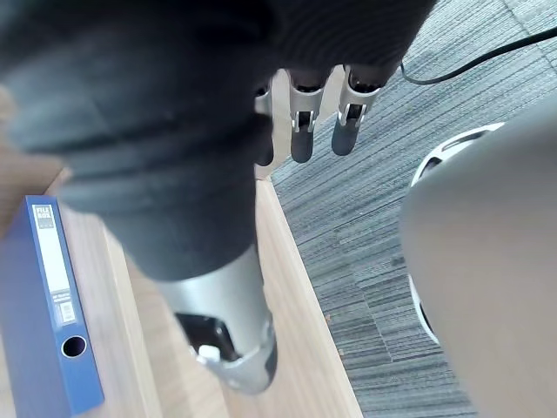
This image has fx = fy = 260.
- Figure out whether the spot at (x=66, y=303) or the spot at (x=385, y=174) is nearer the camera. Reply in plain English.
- The spot at (x=385, y=174) and the spot at (x=66, y=303) differ in depth, and the closer of them is the spot at (x=66, y=303).
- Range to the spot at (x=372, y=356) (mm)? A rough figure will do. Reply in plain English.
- The image puts the spot at (x=372, y=356) at a depth of 599 mm.
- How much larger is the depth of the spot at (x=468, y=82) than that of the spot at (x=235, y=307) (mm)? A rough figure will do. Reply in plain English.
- The depth of the spot at (x=468, y=82) exceeds that of the spot at (x=235, y=307) by 442 mm.
